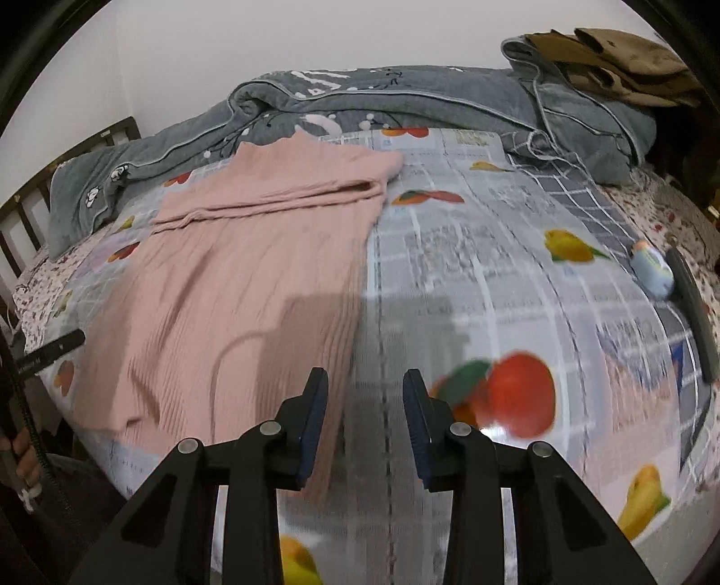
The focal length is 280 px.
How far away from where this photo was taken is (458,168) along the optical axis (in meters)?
0.372

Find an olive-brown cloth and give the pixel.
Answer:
[617, 59]

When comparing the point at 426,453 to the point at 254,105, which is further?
the point at 254,105

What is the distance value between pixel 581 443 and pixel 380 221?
24.7cm

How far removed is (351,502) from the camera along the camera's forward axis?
12.7 centimetres

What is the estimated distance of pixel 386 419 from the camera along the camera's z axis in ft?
0.473

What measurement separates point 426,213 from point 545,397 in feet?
0.643

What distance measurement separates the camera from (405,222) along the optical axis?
24.9cm

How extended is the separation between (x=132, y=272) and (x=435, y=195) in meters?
0.387

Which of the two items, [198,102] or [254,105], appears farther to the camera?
[198,102]

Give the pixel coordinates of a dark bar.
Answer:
[693, 311]

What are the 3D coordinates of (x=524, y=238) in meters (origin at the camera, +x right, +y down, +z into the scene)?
(0.139, -0.060, 0.210)

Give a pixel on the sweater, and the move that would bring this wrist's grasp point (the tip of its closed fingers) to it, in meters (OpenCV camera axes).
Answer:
(234, 288), offset (-0.104, -0.051, 0.072)

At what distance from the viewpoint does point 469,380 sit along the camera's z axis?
144 millimetres

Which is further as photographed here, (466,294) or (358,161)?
(358,161)

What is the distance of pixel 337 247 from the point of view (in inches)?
9.01

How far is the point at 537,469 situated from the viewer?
0.056 m

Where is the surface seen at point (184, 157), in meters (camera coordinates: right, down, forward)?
(-0.431, -0.354, 0.484)

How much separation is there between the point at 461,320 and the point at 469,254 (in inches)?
2.41

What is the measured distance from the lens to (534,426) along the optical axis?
0.126 meters
